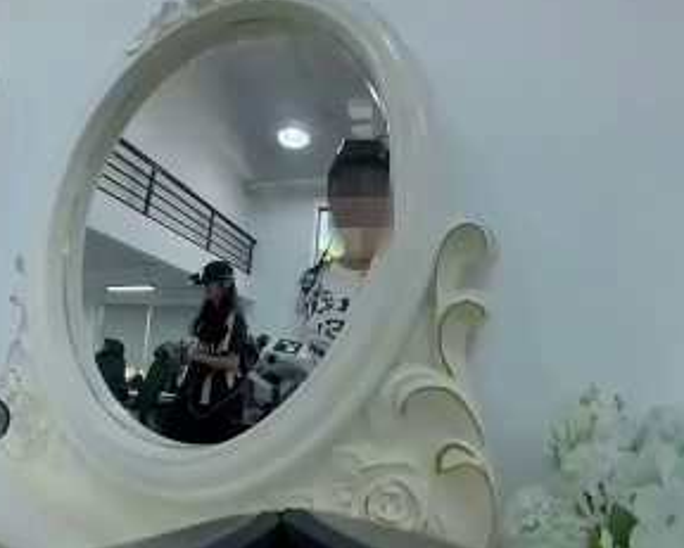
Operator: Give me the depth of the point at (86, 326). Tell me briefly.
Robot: Depth: 429 mm.
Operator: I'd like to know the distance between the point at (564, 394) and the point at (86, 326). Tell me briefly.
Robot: roughly 574 mm
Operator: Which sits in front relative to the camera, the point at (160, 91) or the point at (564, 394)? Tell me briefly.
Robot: the point at (564, 394)
